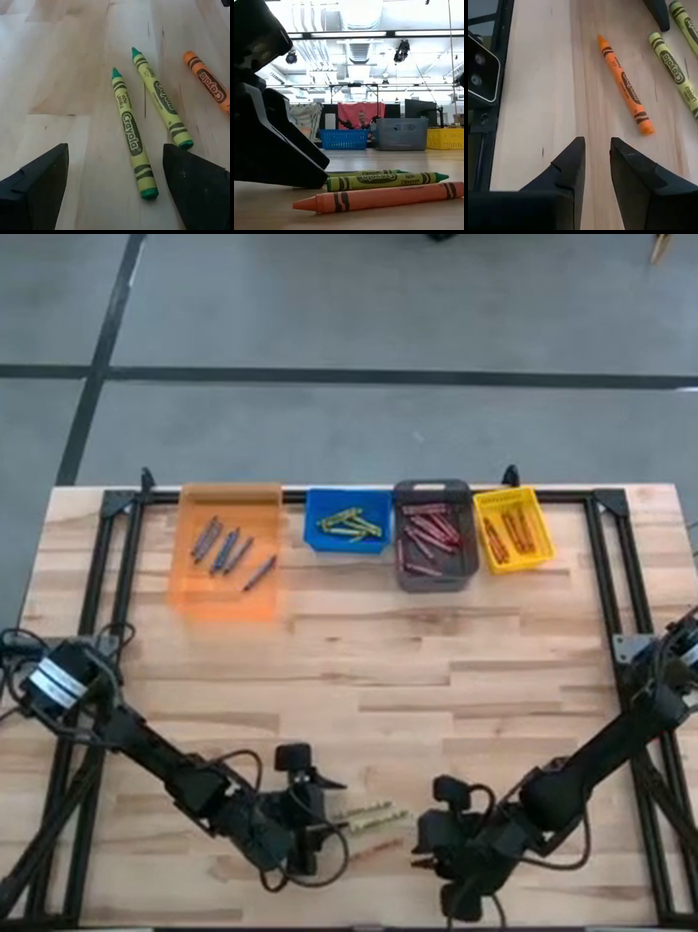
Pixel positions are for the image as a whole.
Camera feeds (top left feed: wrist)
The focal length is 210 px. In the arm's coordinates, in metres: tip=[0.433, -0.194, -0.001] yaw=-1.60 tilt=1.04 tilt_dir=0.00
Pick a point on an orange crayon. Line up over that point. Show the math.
Orange crayon: at (227, 105)
Where the gripper would land: (116, 156)
Gap right in the image ≈ 0.066 m
Gap up in the image ≈ 0.028 m
Image right, in the arm's axes = (cos(yaw), sin(yaw)) = (cos(-1.60), sin(-1.60)) = (-0.029, -1.000)
Image up, in the arm's axes = (-sin(yaw), cos(yaw)) = (1.000, -0.029)
Move = gap right × image right + gap up × image up = 0.066 × (-0.029, -1.000) + 0.028 × (1.000, -0.029) = (0.026, -0.067) m
Goal = tip + move = (0.433, -0.194) + (0.026, -0.067) = (0.459, -0.261) m
Length of the move = √(0.026² + (-0.067)²) = 0.072 m
Lined up before the move (within 0.02 m)? 0.072 ≥ 0.02, so no
